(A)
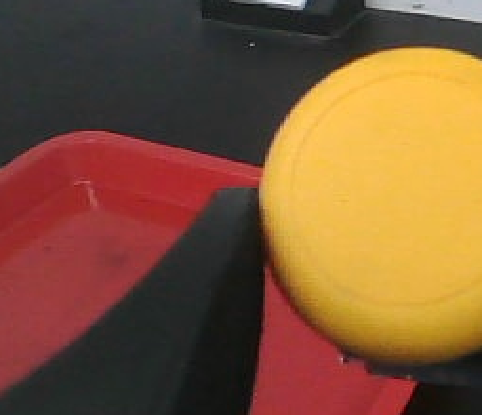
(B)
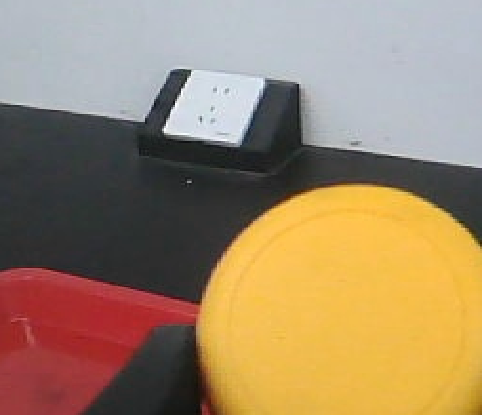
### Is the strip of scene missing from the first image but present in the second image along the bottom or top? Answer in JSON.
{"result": "top"}

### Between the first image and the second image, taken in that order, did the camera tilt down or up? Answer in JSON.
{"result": "up"}

